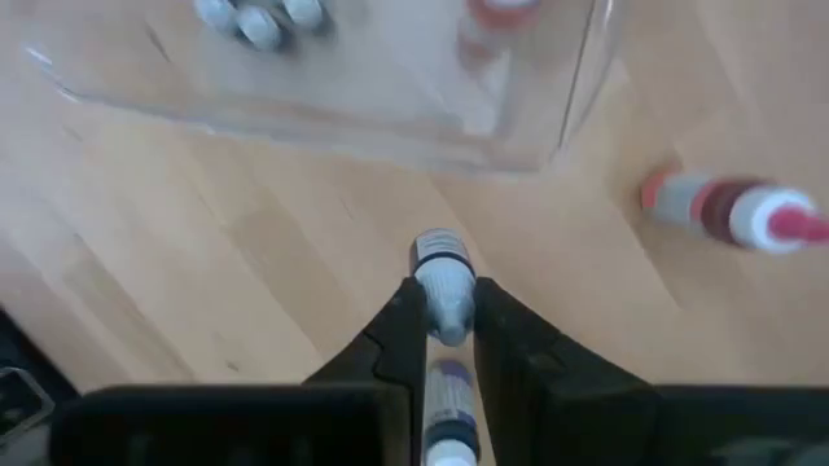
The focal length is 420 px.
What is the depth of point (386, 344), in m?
0.07
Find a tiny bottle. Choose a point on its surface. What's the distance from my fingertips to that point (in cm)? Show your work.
Where the fingertips would meet: at (455, 306), depth ≈ 10.9 cm
Tiny bottle: at (755, 214), depth ≈ 18.1 cm
Forward = object depth - fingertip depth = 18.1 - 10.9 = 7.2 cm
Right of the fingertips ≈ 13.8 cm
Down from the fingertips ≈ -2.7 cm
Straight-line distance = sqrt(forward^2 + right^2 + down^2) = sqrt(7.2^2 + 13.8^2 + (-2.7)^2) = 15.8 cm
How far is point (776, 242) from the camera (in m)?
0.18
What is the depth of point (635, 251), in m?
0.28
